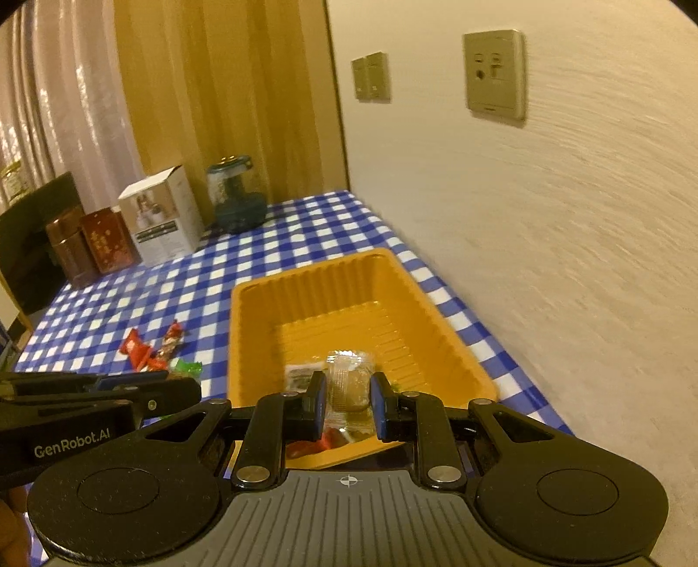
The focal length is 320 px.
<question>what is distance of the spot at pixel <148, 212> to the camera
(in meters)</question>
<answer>Approximately 0.59 meters</answer>
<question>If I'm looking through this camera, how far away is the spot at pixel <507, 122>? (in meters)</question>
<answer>Approximately 0.25 meters</answer>
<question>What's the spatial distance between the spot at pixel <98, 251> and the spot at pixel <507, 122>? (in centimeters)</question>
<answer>Approximately 86 centimeters</answer>
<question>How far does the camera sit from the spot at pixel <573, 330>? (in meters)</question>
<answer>Approximately 0.24 meters</answer>
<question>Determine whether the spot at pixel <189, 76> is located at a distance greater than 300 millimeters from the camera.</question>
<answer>Yes</answer>
